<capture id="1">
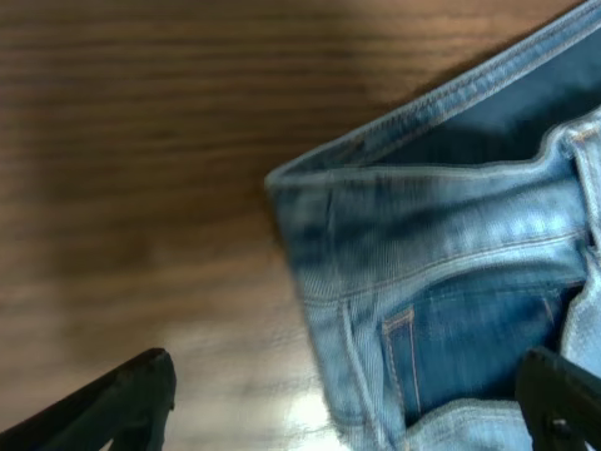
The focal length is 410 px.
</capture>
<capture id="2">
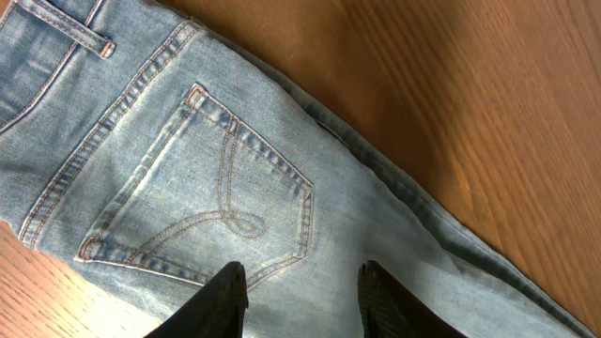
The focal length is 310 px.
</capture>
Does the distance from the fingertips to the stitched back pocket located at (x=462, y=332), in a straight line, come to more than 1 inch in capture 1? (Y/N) Y.
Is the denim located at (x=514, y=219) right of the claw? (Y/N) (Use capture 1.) Y.
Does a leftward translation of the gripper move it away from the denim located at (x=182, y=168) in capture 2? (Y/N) N.
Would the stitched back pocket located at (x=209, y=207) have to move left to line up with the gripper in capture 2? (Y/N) N.
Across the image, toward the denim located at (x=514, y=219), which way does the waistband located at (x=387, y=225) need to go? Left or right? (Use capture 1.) Right.
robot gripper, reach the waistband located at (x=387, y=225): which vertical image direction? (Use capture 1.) Up.
